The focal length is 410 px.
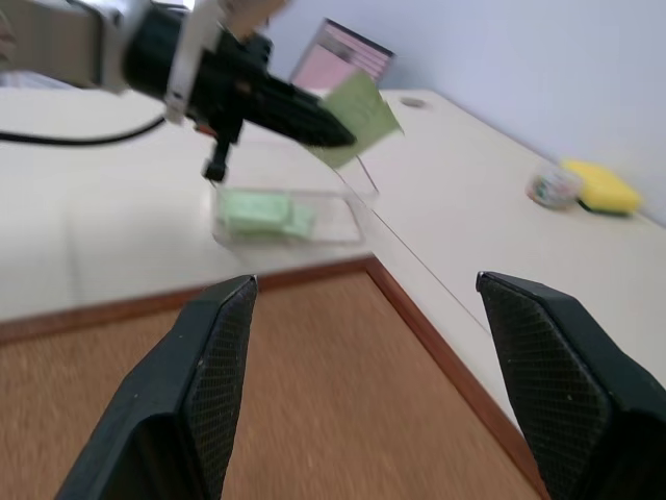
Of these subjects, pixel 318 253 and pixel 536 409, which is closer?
pixel 536 409

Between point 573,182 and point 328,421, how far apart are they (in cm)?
46.3

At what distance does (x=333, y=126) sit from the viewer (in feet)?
0.858

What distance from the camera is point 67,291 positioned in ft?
0.892

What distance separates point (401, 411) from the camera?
241 millimetres

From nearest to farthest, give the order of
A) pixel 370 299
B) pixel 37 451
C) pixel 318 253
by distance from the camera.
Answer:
pixel 37 451 < pixel 370 299 < pixel 318 253

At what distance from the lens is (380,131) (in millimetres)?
272

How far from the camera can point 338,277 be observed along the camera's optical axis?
1.073ft

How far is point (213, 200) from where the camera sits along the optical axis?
0.384 m

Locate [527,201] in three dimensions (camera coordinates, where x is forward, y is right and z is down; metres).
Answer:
(0.533, 0.259, -0.064)

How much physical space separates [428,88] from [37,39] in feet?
2.516

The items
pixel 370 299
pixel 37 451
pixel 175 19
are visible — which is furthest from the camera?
pixel 370 299

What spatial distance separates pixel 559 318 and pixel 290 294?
243 mm

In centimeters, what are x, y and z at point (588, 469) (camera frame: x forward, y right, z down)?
(6.1, 3.9, 3.3)

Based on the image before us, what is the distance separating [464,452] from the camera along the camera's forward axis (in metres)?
0.227

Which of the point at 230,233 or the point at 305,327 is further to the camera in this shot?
the point at 230,233

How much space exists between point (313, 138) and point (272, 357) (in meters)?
0.141

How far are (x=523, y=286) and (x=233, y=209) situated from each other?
296 millimetres

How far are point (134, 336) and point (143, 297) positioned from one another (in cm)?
3.3

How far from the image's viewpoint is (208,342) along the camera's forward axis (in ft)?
0.223

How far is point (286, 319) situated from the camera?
0.282 meters

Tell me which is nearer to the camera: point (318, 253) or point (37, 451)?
point (37, 451)

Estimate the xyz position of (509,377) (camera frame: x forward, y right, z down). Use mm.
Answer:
(88, 39, 27)
